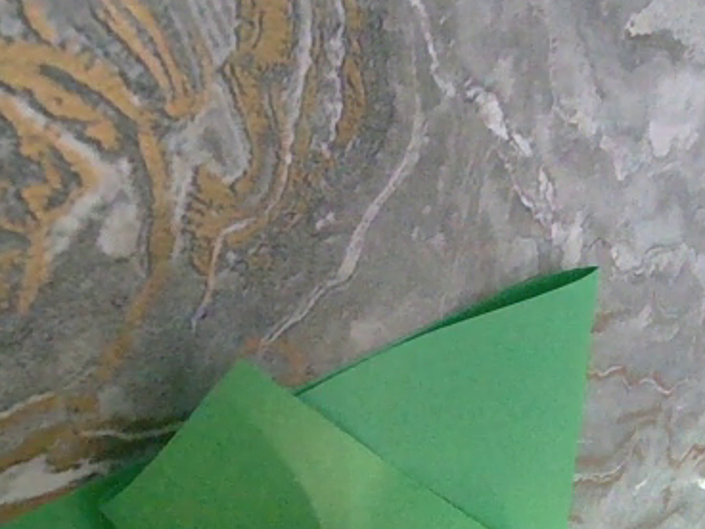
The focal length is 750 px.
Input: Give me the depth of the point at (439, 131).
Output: Maybe 3.4in.
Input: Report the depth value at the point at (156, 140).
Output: Maybe 2.4in.
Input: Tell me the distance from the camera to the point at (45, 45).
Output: The point at (45, 45) sits about 2.1in away.
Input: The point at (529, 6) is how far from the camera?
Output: Depth: 3.7in.
